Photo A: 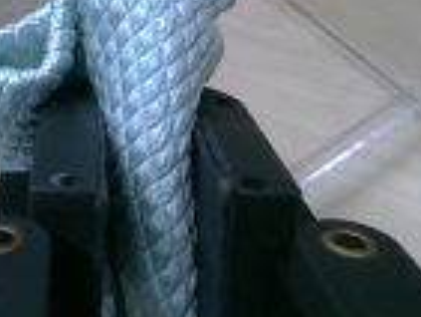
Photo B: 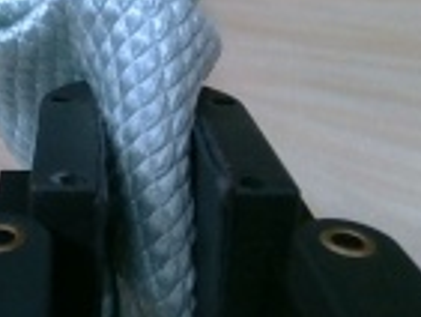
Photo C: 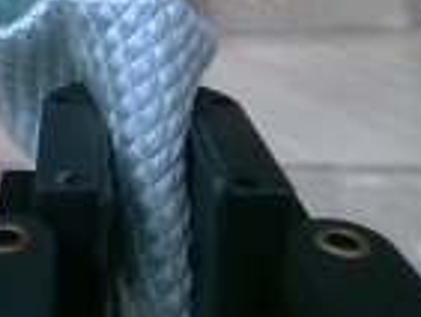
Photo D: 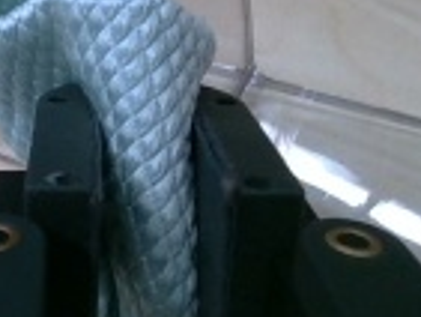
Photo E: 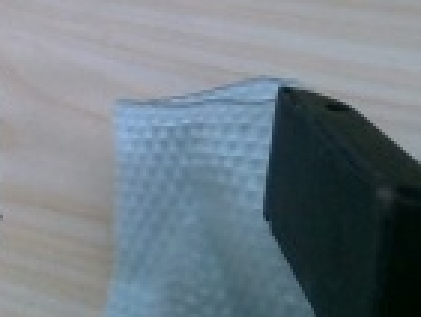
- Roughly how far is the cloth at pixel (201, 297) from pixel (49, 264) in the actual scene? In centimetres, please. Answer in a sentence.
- Pixel (49, 264) lies at a distance from the cloth at pixel (201, 297) of about 4.4 centimetres.
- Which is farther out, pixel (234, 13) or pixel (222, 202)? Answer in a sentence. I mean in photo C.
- Of pixel (234, 13) and pixel (222, 202), the camera is farther from pixel (234, 13).
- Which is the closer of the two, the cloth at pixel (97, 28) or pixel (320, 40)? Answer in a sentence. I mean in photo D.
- From the camera's viewpoint, the closer of the cloth at pixel (97, 28) and pixel (320, 40) is the cloth at pixel (97, 28).
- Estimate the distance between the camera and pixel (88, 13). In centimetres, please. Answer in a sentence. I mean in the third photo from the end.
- The distance from the camera to pixel (88, 13) comes out to 9.2 centimetres.
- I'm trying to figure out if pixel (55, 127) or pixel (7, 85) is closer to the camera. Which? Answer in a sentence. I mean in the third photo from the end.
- Looking at pixel (55, 127) and pixel (7, 85), what sits nearer the lens is pixel (55, 127).
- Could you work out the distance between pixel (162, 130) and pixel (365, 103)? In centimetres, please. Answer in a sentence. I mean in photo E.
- The Euclidean distance from pixel (162, 130) to pixel (365, 103) measures 4.7 centimetres.
